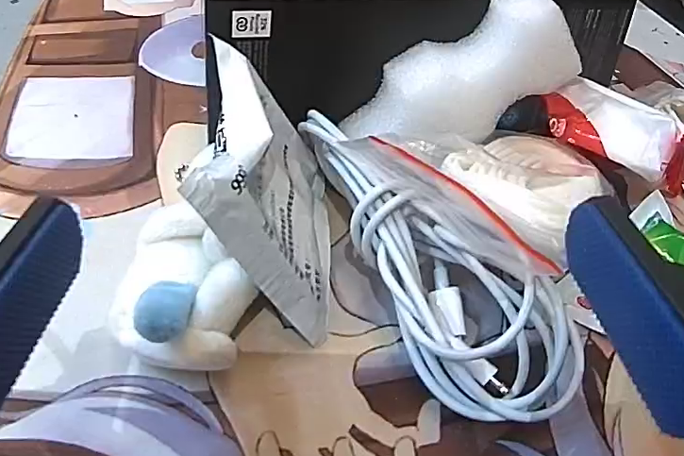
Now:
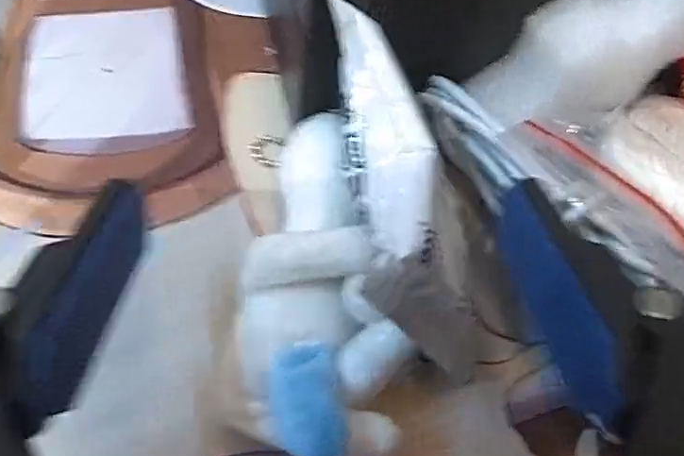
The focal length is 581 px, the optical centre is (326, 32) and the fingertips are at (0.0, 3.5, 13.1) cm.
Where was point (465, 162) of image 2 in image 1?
[337, 182]
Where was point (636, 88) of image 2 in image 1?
[481, 119]
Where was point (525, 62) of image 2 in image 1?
[384, 99]
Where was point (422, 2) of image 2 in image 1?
[292, 49]
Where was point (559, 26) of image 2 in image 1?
[406, 68]
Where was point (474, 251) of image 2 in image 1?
[340, 250]
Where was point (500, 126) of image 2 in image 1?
[344, 136]
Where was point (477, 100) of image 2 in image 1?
[337, 124]
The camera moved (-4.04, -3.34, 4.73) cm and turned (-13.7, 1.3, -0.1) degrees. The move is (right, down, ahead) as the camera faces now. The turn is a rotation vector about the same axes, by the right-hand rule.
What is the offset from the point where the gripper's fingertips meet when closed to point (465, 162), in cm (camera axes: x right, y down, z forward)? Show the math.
In image 1: (337, 182)
Lens distortion: small
With the camera's turn undone = (337, 182) rotated by (13.7, -1.3, 0.1) degrees = (323, 40)
Shift in x = 323 − 465 = -142 px
Pixels from centre = 323 − 326 = -3 px
Depth = (focal length × move right − pixels from centre × move ahead) / shift = (581 × (-4.04) − (-3) × 4.73) / (-142) = (-2347.24 − (-14.19)) / (-142) = -2333.05 / (-142) = 16.4 cm
Right of the camera ≈ 4.1 cm
Down from the camera ≈ 3.8 cm
Offset = (right, down, depth) − fingertips = (4.1, 3.8, 16.4) − (0.0, 3.5, 13.1) = (4.1, 0.3, 3.3) cm
Is that point where the fingertips would close? no
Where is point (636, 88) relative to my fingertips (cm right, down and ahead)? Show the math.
In image 1: (481, 119)
Lens distortion: too large to triangulate
Depth ≈ 14.8 cm
Right of the camera ≈ 8.8 cm
Down from the camera ≈ 1.6 cm
Offset = (right, down, depth) − fingertips = (8.8, 1.6, 14.8) − (0.0, 3.5, 13.1) = (8.8, -1.9, 1.7) cm
Is that point where the fingertips would close? no
